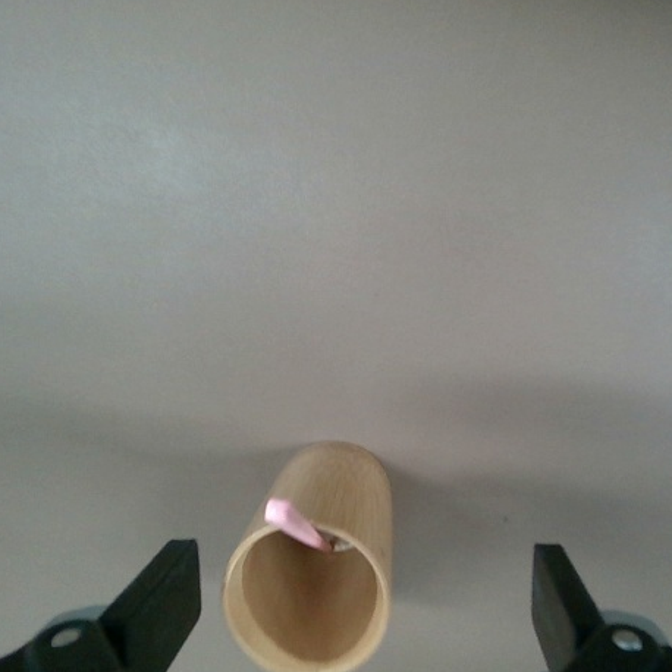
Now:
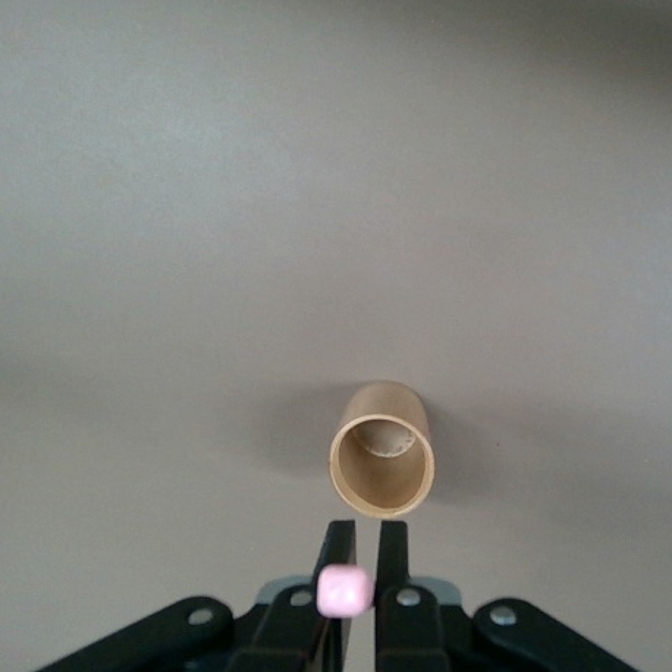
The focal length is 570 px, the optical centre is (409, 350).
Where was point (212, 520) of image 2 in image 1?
hidden
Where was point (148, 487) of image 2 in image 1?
[7, 608]
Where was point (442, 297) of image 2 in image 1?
[403, 318]
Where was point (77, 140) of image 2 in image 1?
out of view
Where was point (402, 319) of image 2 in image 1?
[348, 352]
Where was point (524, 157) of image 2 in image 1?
[508, 112]
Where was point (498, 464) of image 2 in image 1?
[496, 547]
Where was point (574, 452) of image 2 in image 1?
[602, 525]
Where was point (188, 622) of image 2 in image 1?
on the gripper
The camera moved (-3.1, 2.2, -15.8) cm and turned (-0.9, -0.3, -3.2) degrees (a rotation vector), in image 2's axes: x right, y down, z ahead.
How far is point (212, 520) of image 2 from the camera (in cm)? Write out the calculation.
Match in image 1: hidden, so can't triangulate
Depth by eye ≈ 55.6 cm
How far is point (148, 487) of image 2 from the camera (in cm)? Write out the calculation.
Match in image 1: (7, 608)
Lens distortion: small
Corrected for the turn = (7, 608) rotated by (0.9, 0.3, 3.2) degrees = (1, 574)
Parallax in x = 1 - 148 = -147 px
Pixels from centre = 1 - 409 = -408 px
Depth = (focal length * move right - pixels from centre * move ahead) / parallax = (570 * (-3.1) - (-408) * (-15.8)) / (-147) = (-1767 - 6446.4) / (-147) = -8213.4 / (-147) = 55.9 cm
